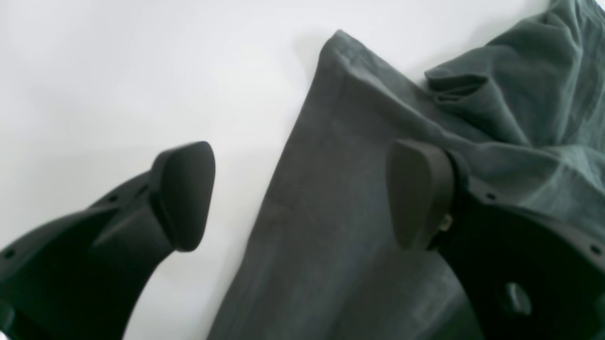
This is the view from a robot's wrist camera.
Point (14, 19) — depth in millimeters? Leave out the unit.
119
What's the z-distance of point (223, 303) from the camera in millimeters? Leave out the unit.
138
So how far away from us is point (90, 185) in this picture in millimeters? Leave out the unit.
125
i need the depth for point (222, 301)
I need it in millimeters. Leave out the unit.
138
